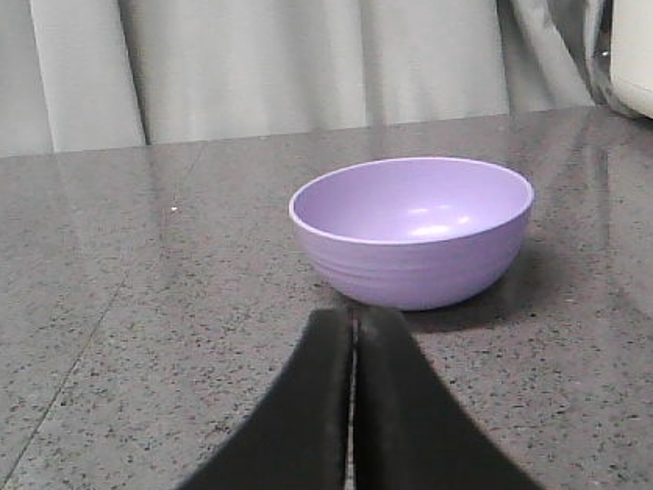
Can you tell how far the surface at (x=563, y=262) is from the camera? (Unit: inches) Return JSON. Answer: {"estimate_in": 17.9}
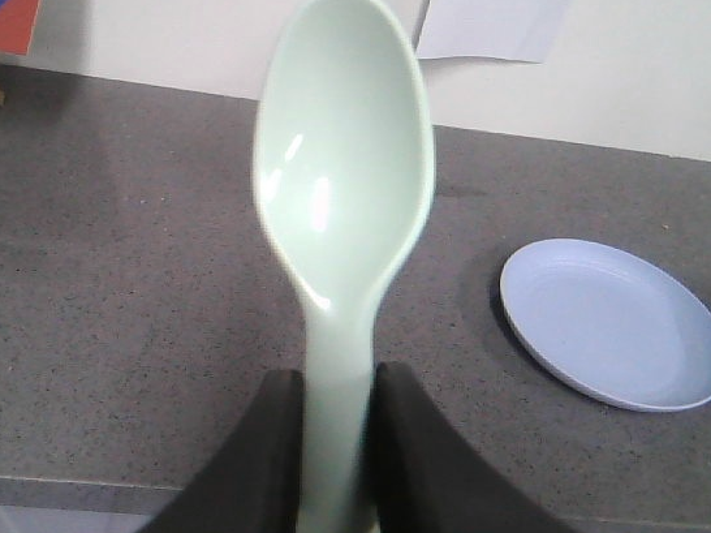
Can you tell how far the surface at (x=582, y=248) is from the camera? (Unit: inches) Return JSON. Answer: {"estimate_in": 28.6}
